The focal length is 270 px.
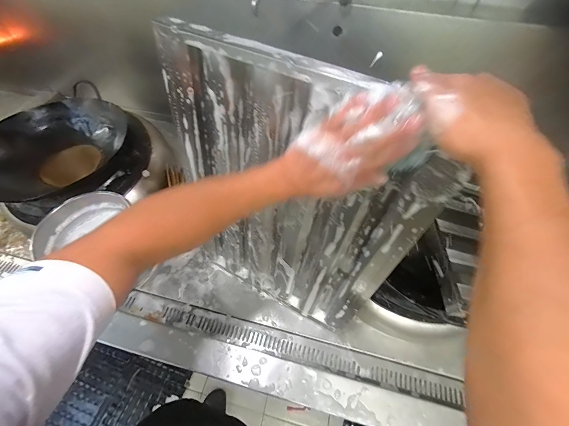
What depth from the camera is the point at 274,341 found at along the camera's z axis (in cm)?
69.7

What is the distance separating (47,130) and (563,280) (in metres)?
1.219

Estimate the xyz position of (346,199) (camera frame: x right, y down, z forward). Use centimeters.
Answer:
(9.5, -2.0, 41.5)

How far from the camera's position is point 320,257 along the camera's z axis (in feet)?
1.793

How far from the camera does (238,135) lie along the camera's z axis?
46.1cm

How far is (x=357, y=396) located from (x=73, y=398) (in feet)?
4.185

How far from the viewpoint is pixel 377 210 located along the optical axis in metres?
0.427

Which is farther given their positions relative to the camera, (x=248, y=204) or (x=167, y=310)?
(x=167, y=310)

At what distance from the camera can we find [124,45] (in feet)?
3.916

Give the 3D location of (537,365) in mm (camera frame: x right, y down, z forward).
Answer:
(137, 83, 147)

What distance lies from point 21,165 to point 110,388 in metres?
1.006

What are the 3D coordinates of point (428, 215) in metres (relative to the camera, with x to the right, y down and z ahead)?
(0.194, 0.004, 0.364)

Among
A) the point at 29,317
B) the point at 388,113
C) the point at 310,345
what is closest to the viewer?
the point at 29,317

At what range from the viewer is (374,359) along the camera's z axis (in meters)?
0.695

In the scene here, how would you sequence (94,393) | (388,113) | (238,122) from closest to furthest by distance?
(388,113), (238,122), (94,393)

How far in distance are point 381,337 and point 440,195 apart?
0.508m

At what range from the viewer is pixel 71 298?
0.227 meters

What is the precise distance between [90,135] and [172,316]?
685 mm

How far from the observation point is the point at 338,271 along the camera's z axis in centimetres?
56.7

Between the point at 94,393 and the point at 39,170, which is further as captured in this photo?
the point at 94,393

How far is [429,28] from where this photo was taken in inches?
27.65

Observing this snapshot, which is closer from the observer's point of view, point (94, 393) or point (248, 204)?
point (248, 204)

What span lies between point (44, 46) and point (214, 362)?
1.535 metres
